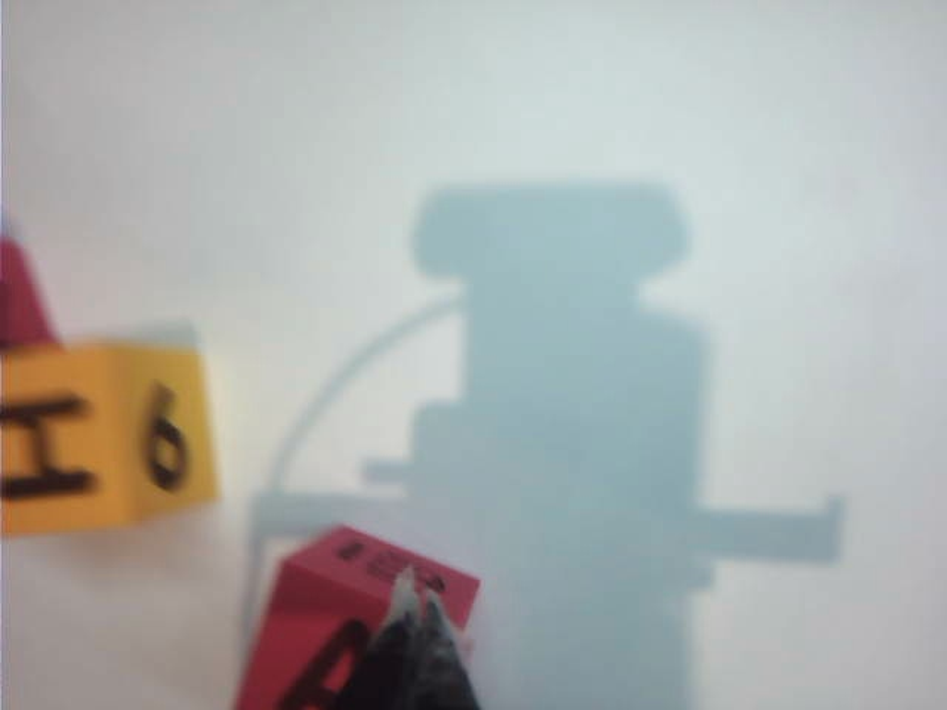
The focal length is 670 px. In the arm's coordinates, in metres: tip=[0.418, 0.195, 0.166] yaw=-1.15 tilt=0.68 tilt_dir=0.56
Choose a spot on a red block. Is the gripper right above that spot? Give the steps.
Red block: pixel (24, 324)
Spot straight below the gripper: (503, 513)
Offset right in the image ≈ -0.162 m
Offset up in the image ≈ 0.061 m
Image right, in the arm's axes = (cos(yaw), sin(yaw)) = (cos(-1.15), sin(-1.15)) = (0.408, -0.913)
Image up, in the arm's axes = (-sin(yaw), cos(yaw)) = (0.913, 0.408)
Move = offset right × image right + offset up × image up = -0.162 × (0.408, -0.913) + 0.061 × (0.913, 0.408) = (-0.010, 0.173) m
New position = tip + move = (0.418, 0.195) + (-0.010, 0.173) = (0.408, 0.368) m
Distance to move = √((-0.010)² + 0.173²) = 0.173 m
Lined up (within 0.02 m)? 0.173 ≥ 0.02, so no
